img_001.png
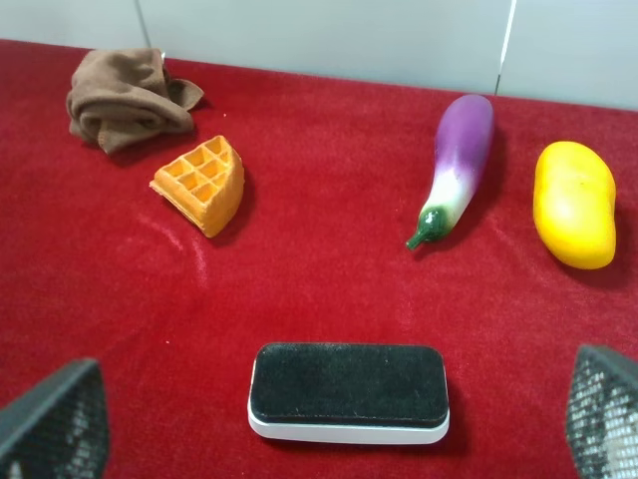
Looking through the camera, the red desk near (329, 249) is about 51.0 cm away.
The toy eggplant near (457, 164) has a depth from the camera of 51.8 cm.
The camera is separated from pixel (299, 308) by 47.0 cm.
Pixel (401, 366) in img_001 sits 39.7 cm from the camera.
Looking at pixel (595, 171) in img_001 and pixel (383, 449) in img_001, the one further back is pixel (595, 171) in img_001.
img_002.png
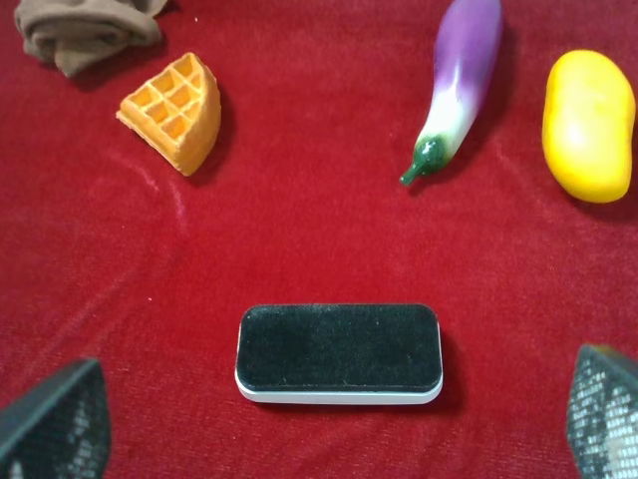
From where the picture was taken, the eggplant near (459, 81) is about 46.0 cm away.
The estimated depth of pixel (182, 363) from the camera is 41.0 cm.
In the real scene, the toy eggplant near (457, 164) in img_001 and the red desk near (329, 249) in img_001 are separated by 13.1 cm, point to point.
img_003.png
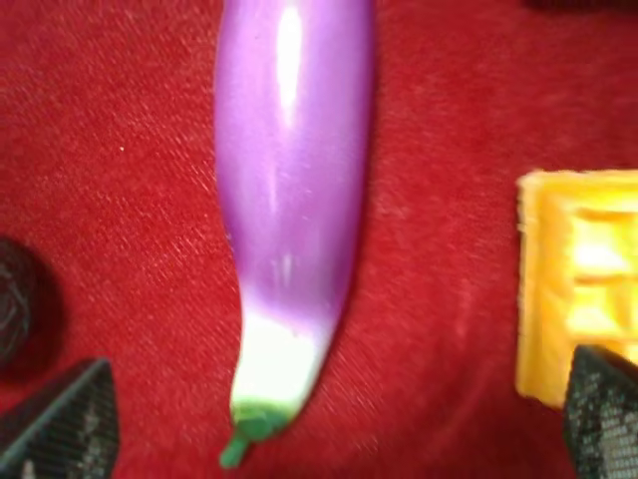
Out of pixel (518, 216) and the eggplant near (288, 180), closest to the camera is the eggplant near (288, 180).
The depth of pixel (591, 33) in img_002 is 52.9 cm.
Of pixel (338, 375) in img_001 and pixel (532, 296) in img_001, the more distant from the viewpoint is pixel (532, 296) in img_001.
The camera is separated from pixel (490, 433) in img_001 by 39.9 cm.
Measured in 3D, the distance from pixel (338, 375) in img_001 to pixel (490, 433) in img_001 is 10.7 cm.
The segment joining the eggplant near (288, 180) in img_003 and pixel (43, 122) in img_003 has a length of 10.4 cm.
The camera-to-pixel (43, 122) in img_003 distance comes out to 22.6 cm.
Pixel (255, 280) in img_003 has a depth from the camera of 20.1 cm.
